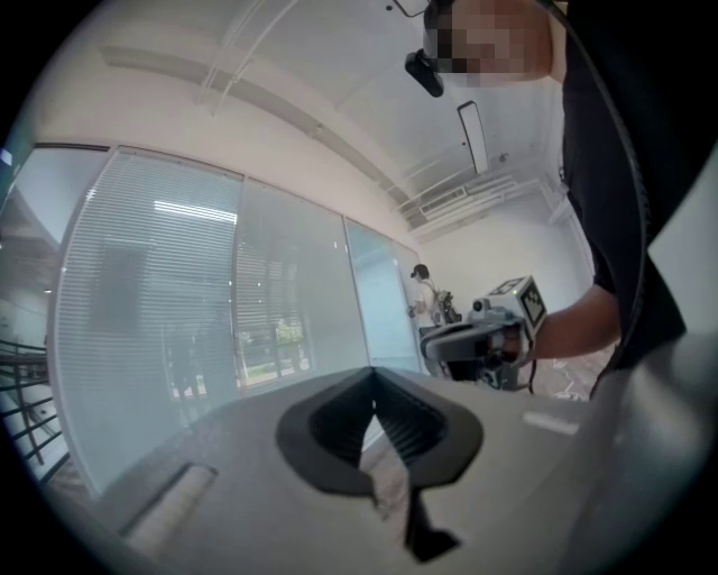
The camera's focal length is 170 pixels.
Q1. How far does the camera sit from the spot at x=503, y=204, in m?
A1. Roughly 2.320 m.

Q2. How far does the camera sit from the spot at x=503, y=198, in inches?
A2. Somewhere near 87.1 in.

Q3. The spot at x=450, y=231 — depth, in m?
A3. Its depth is about 2.923 m.

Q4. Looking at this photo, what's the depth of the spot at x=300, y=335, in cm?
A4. Approximately 102.4 cm.

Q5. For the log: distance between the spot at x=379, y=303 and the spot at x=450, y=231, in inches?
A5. Roughly 87.7 in.

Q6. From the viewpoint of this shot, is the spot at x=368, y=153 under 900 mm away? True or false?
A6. False.

